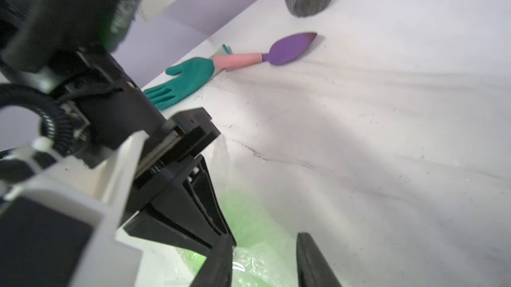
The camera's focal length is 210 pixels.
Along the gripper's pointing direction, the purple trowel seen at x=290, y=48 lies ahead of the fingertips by 37.1 cm.
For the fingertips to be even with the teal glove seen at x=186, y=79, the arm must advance 40.2 cm.
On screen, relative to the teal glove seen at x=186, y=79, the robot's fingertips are lower.
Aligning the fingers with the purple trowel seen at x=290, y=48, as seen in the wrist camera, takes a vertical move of 3.4 cm up.
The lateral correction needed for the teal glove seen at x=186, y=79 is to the left.
